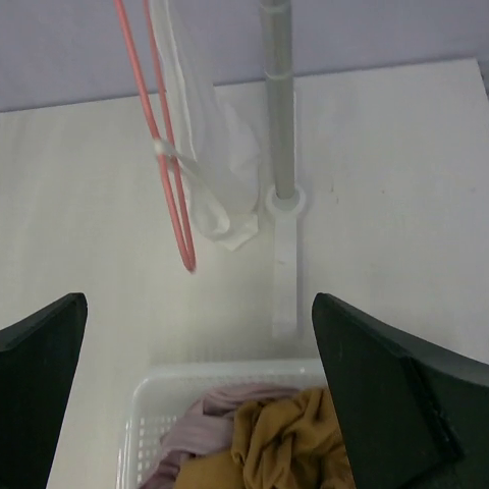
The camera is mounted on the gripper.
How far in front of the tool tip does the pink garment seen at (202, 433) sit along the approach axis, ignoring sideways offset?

0.030 m

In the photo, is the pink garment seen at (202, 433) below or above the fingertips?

below

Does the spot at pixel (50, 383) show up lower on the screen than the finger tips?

yes

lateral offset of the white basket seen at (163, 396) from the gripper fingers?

0.040 m left

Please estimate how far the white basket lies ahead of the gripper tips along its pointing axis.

0.072 m

